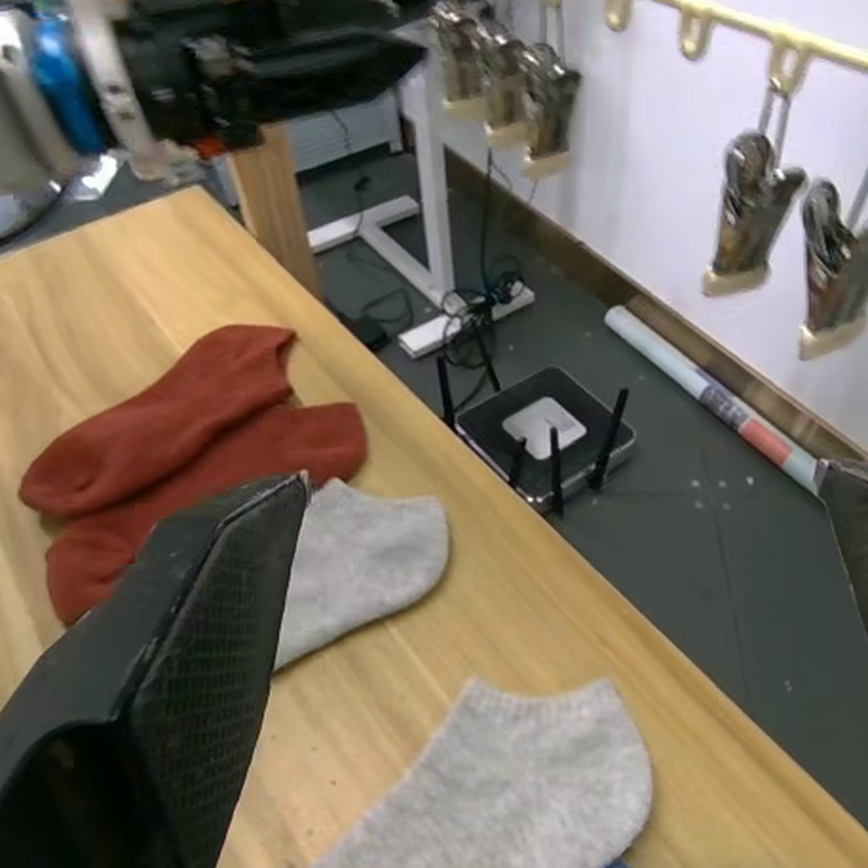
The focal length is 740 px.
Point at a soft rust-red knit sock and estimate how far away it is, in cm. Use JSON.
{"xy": [226, 378], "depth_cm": 46.6}
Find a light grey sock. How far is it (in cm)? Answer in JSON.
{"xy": [527, 781], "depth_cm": 29.6}
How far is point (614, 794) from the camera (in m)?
0.287
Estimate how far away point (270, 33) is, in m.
0.301
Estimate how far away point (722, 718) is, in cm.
31.7
